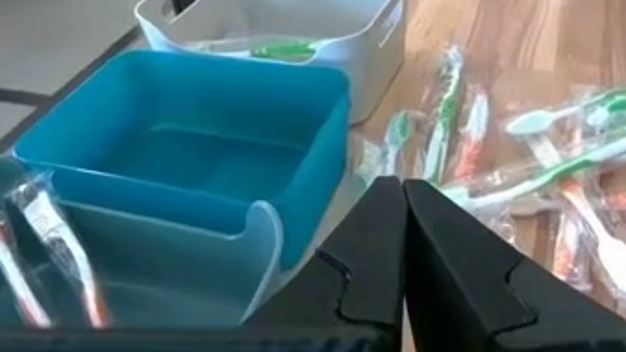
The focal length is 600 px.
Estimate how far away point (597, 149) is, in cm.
37.2
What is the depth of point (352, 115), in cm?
45.7
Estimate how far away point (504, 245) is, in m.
0.08
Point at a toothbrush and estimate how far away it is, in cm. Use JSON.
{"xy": [452, 58], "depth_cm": 50.6}
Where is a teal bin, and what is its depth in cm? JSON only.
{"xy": [189, 134], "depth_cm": 47.8}
